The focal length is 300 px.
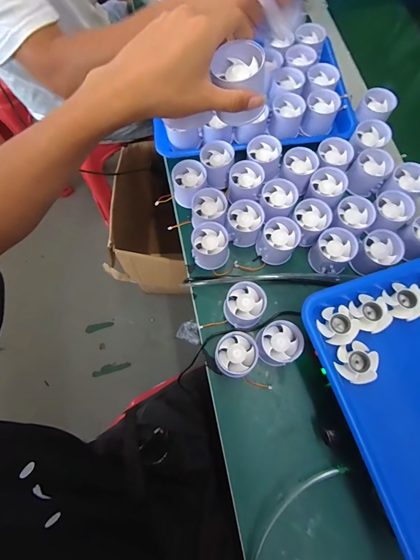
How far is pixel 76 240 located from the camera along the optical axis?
4.609ft

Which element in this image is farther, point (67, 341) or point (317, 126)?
point (67, 341)

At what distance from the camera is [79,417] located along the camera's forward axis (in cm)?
106.7

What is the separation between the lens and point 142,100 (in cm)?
25.5

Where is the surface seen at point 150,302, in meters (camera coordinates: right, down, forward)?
(-0.236, 0.089, 1.188)

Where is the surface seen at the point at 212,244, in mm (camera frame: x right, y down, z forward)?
(3, -51, 428)

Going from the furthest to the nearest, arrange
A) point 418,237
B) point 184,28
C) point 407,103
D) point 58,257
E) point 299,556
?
point 58,257 → point 407,103 → point 418,237 → point 299,556 → point 184,28

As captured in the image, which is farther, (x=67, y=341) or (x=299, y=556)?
(x=67, y=341)

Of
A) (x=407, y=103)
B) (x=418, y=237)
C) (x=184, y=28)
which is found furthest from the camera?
(x=407, y=103)

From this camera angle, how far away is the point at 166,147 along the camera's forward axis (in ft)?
1.683

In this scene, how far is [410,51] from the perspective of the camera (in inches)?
48.10

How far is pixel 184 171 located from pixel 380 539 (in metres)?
0.536

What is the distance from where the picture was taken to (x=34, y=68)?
0.480 metres

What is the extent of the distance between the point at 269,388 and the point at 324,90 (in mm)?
471

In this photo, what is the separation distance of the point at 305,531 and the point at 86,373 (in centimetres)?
95.4

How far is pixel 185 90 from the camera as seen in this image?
0.856ft

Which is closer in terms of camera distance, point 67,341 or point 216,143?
point 216,143

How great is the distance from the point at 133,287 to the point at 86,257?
0.411 m

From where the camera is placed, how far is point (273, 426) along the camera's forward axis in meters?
0.390

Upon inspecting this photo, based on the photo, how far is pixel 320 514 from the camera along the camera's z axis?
358 mm

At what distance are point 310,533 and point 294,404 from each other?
0.142 m

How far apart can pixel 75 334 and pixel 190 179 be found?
92.9 centimetres

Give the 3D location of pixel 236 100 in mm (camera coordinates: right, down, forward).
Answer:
(25, -167, 279)
